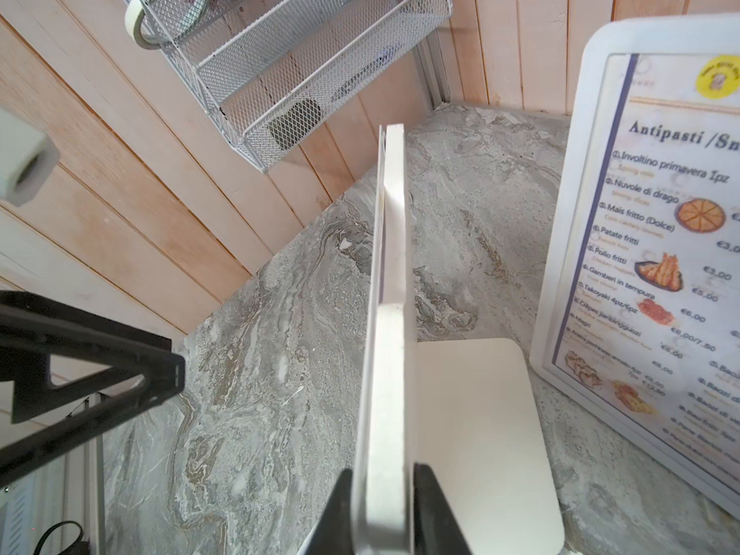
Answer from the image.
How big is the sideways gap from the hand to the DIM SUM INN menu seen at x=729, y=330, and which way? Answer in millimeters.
155 mm right.
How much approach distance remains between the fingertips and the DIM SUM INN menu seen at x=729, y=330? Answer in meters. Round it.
0.07 m.
